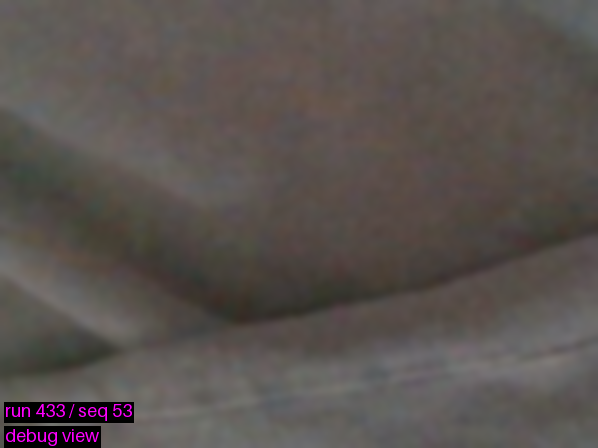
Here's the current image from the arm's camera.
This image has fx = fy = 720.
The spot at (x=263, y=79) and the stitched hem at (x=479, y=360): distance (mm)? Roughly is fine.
65 mm

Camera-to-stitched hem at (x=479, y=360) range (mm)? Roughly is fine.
131 mm

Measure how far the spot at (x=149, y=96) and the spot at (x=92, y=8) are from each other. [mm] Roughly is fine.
19 mm

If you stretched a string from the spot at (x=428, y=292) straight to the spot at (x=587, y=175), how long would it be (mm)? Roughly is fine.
35 mm

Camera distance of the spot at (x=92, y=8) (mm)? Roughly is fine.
137 mm

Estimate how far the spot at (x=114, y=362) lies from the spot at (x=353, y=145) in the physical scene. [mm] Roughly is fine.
64 mm

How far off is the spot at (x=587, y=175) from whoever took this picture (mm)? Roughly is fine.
123 mm

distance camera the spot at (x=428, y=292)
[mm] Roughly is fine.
131 mm

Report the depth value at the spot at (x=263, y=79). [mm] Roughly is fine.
133 mm

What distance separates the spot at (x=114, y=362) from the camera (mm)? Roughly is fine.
145 mm

